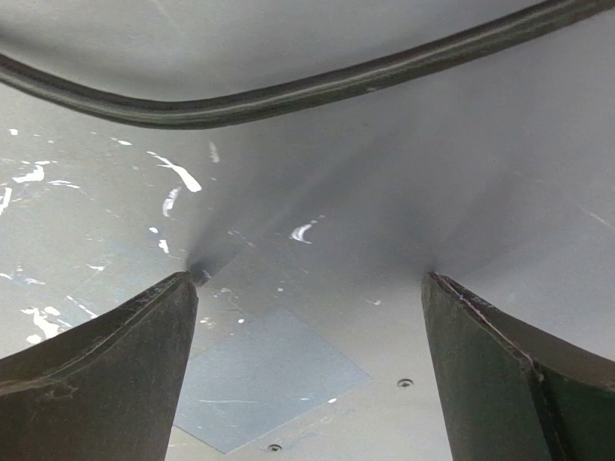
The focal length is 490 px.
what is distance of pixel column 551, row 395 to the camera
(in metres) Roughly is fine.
0.07 metres
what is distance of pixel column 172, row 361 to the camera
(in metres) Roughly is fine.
0.13 metres
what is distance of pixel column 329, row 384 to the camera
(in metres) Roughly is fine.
0.19 metres
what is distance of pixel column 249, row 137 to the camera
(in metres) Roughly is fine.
0.13 metres
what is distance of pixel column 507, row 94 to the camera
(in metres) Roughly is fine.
0.12 metres
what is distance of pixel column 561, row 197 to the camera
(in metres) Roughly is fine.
0.13 metres
